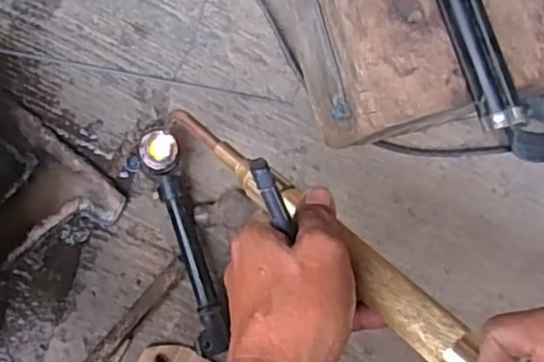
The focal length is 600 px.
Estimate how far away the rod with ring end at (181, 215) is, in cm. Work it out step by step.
Opposite edges: (151, 132), (222, 357)
Real span ≈ 21.1 cm
Span in the image = √((222 - 151)² + (357 - 132)²) = 236 px
Depth = focal length · real span / span in the image = 600 · 21.1 / 236 = 53.6 cm
